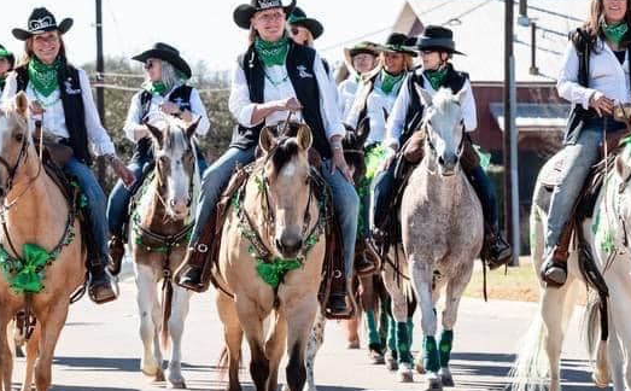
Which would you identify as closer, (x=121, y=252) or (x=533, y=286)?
(x=121, y=252)

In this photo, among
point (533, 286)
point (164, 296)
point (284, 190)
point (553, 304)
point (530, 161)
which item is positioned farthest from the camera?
point (530, 161)

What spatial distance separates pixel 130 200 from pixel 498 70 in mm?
57091

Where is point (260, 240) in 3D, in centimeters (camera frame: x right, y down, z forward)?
(-35, 28, 1182)

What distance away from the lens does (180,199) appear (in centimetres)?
1459

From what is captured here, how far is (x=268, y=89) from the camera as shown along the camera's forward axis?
12952 millimetres

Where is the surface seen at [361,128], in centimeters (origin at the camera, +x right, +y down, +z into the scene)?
(44, -65, 1823)

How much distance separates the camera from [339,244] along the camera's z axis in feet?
41.3

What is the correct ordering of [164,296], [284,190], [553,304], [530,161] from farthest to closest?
[530,161] → [164,296] → [553,304] → [284,190]

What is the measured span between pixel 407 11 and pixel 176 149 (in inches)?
2580

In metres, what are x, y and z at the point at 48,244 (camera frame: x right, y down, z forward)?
(-1.70, 0.31, 12.05)

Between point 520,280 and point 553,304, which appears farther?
point 520,280

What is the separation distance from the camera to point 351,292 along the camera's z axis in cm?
1306

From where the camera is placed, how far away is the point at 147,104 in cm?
1734

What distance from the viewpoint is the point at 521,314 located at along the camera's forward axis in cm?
2659

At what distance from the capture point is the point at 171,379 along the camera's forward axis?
53.5ft

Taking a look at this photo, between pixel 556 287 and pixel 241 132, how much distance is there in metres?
2.43

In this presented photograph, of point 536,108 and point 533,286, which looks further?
point 536,108

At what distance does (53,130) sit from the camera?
44.2ft

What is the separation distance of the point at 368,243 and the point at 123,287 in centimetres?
2630

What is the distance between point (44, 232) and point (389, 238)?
17.7 ft

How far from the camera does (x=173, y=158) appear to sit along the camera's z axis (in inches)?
579

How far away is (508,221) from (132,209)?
102ft
